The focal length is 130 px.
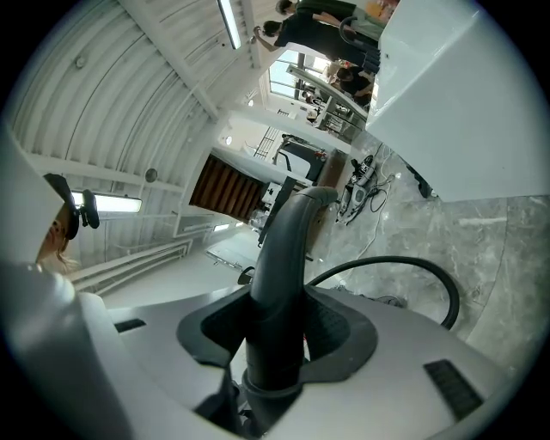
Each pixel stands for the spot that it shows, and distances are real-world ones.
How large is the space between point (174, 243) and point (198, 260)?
36.98 inches

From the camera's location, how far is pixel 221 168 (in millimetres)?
3024

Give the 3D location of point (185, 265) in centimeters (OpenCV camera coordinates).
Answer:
(-217.7, 102.3, 263.5)

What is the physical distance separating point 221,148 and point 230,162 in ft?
2.207

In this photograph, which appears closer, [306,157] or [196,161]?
[196,161]

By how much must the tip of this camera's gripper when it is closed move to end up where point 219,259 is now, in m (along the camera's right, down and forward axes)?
(-1.687, 1.042, 3.478)

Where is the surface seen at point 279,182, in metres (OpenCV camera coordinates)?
(0.067, -1.006, 3.248)

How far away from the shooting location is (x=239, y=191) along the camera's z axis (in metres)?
3.656

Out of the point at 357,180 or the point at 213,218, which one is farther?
the point at 213,218

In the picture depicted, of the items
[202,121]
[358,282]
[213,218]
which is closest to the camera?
[358,282]

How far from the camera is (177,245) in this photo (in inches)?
97.98

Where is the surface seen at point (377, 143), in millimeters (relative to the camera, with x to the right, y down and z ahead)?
(1210, -941, 1199)

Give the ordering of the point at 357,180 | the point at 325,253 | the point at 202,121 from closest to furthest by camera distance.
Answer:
the point at 357,180, the point at 325,253, the point at 202,121

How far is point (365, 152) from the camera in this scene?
147.6cm

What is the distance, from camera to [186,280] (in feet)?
7.297

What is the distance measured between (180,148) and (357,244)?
304.0 centimetres

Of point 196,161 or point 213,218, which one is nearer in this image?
point 196,161

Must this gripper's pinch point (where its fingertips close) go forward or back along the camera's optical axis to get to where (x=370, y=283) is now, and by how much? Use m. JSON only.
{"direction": "forward", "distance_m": 0.590}

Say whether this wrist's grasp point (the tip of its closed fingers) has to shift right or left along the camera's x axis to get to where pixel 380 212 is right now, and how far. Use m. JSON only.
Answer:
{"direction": "right", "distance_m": 0.827}

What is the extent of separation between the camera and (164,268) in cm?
214.2

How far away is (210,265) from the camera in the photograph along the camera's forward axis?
319.7 cm

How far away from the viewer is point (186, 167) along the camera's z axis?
2.210 m

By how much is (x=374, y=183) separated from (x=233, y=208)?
351.1 cm

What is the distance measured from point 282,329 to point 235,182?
3.846 m

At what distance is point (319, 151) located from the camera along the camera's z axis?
259.3 cm

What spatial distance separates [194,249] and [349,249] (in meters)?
3.967

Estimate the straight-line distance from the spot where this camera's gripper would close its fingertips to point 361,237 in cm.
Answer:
116.4
